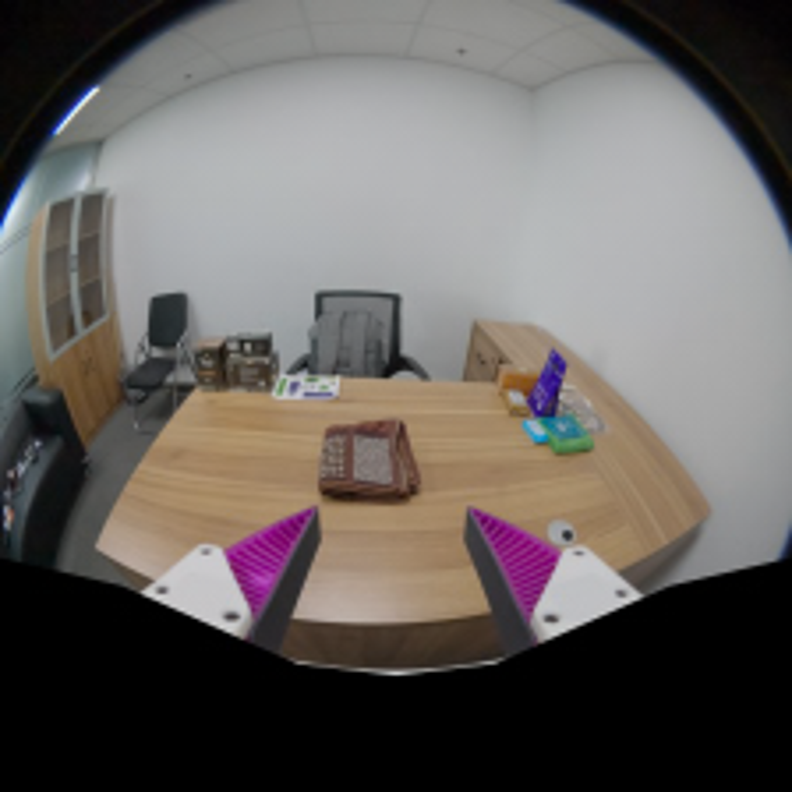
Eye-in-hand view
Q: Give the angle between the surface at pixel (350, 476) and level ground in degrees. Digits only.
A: 6
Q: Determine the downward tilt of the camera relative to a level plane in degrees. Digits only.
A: 31
